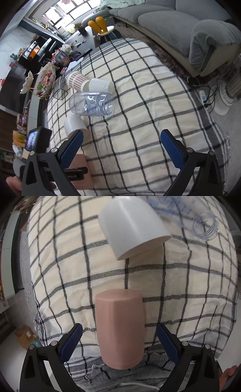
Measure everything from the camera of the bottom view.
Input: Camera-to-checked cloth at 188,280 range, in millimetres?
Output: 123 mm
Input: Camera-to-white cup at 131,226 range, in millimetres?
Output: 57 mm
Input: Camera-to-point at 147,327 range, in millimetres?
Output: 163 mm
